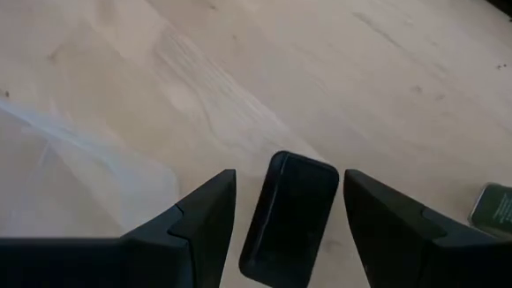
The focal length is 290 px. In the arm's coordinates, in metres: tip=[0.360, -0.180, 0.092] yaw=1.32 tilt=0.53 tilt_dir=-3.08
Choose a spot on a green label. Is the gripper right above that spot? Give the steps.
Green label: pixel (508, 208)
Where the gripper would land: (302, 174)
Offset right in the image ≈ 0.113 m
Offset up in the image ≈ -0.018 m
Image right, in the arm's axes = (cos(yaw), sin(yaw)) = (cos(1.32), sin(1.32)) = (0.248, 0.969)
Image up, in the arm's axes = (-sin(yaw), cos(yaw)) = (-0.969, 0.248)
Move = offset right * image right + offset up * image up = 0.113 * (0.248, 0.969) + (-0.018) * (-0.969, 0.248) = (0.045, 0.105) m
Target = tip + move = (0.360, -0.180) + (0.045, 0.105) = (0.405, -0.075) m
Length of the move = sqrt(0.045^2 + 0.105^2) = 0.114 m
Lined up (within 0.02 m)? 0.114 >= 0.02, so no
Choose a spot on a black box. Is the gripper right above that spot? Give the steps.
Black box: pixel (287, 217)
Where the gripper would land: (302, 174)
Offset right in the image ≈ -0.002 m
Offset up in the image ≈ -0.017 m
Image right, in the arm's axes = (cos(yaw), sin(yaw)) = (cos(1.32), sin(1.32)) = (0.248, 0.969)
Image up, in the arm's axes = (-sin(yaw), cos(yaw)) = (-0.969, 0.248)
Move = offset right * image right + offset up * image up = -0.002 * (0.248, 0.969) + (-0.017) * (-0.969, 0.248) = (0.016, -0.006) m
Target = tip + move = (0.360, -0.180) + (0.016, -0.006) = (0.376, -0.186) m
Length of the move = sqrt(0.016^2 + (-0.006)^2) = 0.017 m
Lined up (within 0.02 m)? 0.017 < 0.02, so yes
